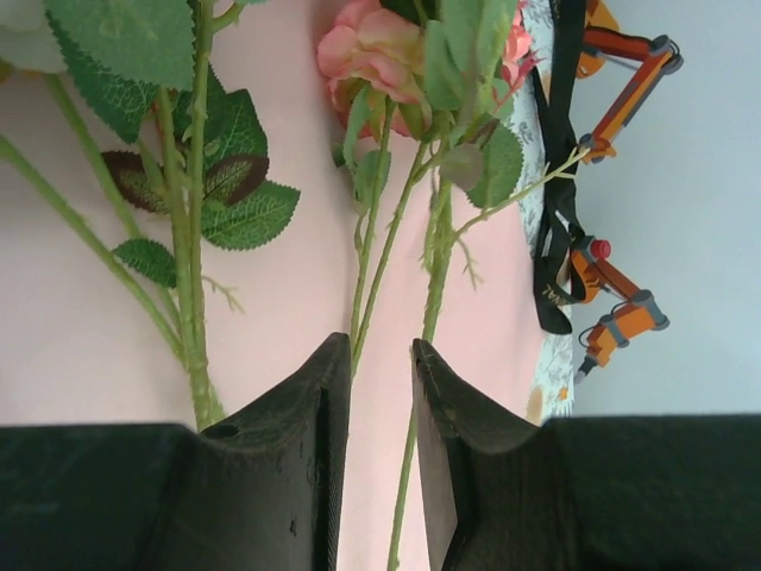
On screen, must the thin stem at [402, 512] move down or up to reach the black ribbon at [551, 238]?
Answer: Up.
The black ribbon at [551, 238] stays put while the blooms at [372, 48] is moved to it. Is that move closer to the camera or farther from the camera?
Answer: Farther.
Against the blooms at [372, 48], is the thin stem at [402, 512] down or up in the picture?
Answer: Down.
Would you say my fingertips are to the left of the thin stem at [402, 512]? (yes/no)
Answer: Yes.
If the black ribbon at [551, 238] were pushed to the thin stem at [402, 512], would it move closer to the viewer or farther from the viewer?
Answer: Closer.
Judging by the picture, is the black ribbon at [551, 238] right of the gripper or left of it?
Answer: Right.
